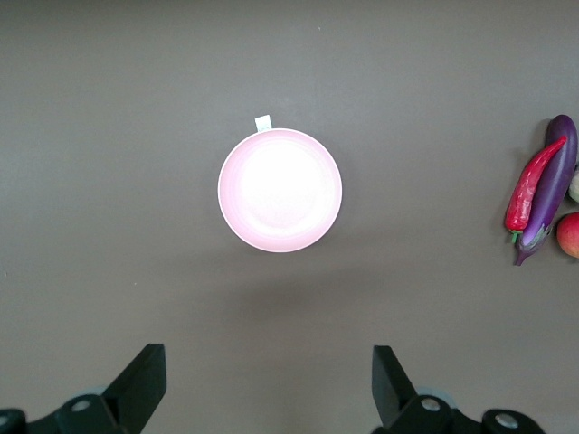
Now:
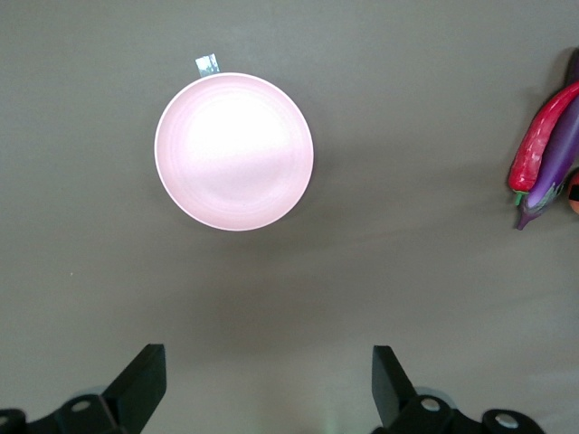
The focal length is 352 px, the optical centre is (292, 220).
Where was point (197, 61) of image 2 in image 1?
[256, 119]
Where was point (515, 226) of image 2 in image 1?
[513, 263]
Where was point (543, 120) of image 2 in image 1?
[530, 173]
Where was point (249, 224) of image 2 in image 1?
[286, 248]
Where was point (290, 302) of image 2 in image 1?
[316, 321]
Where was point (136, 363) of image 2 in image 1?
on the gripper
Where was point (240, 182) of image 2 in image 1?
[281, 213]
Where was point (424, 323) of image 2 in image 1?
[436, 349]
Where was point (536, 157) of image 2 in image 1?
[527, 203]
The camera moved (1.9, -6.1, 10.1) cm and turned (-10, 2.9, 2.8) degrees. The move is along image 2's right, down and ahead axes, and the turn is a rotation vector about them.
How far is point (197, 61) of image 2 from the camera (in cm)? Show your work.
Same point in image 1: (256, 119)
Lens distortion: small
Corrected for the turn = (256, 119) rotated by (10, -2.9, -2.8) degrees = (228, 50)
Parallax in x = 228 − 197 = 31 px
Pixels from centre = 228 − 292 = -64 px
Depth = (focal length × move right − pixels from centre × move ahead) / parallax = (352 × 1.9 − (-64) × 10.1) / 31 = (668.8 − (-646.4)) / 31 = 1315.2 / 31 = 42.4 cm
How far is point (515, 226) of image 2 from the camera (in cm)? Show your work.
Same point in image 1: (513, 263)
Lens distortion: small
Corrected for the turn = (513, 263) rotated by (10, -2.9, -2.8) degrees = (489, 191)
Parallax in y = 191 − 226 = -35 px
Pixels from centre = 191 − 220 = -29 px
Depth = (focal length × move down − pixels from centre × move ahead) / parallax = (352 × (-6.1) − (-29) × 10.1) / (-35) = (-2147.2 − (-292.9)) / (-35) = -1854.3 / (-35) = 53.0 cm
